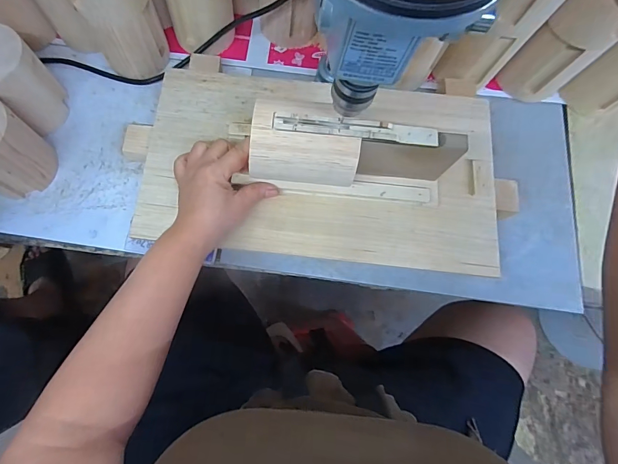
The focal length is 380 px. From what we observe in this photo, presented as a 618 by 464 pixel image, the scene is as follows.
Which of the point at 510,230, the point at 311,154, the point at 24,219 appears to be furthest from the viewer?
the point at 510,230

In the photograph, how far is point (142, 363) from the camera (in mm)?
291

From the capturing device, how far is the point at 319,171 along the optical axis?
0.356m

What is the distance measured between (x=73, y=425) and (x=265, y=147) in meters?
0.256

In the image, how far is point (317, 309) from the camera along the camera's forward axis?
41.81 inches

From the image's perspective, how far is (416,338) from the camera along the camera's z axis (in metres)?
0.595

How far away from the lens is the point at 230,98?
17.09 inches

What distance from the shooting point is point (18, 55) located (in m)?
0.347

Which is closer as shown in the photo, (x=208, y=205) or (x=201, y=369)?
(x=208, y=205)

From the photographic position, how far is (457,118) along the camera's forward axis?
455 millimetres

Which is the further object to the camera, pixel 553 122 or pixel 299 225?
pixel 553 122

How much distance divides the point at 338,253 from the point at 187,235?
0.522 ft

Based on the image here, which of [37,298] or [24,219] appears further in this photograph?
[37,298]

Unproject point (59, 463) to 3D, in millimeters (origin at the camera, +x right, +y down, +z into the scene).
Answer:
(-158, 146, 235)

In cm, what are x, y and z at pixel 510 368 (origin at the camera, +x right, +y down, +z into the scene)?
(26.2, 17.8, 54.4)

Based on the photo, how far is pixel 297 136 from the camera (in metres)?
0.339

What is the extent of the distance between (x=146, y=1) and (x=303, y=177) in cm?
25.8

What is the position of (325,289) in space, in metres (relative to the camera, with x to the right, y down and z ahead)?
(0.041, 0.154, 1.060)

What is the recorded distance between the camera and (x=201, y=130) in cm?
42.1

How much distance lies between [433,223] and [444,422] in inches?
9.50

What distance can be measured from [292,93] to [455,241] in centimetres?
24.5

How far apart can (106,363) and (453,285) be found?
0.344 m

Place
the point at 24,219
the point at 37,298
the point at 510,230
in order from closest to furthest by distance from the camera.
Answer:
the point at 24,219, the point at 510,230, the point at 37,298
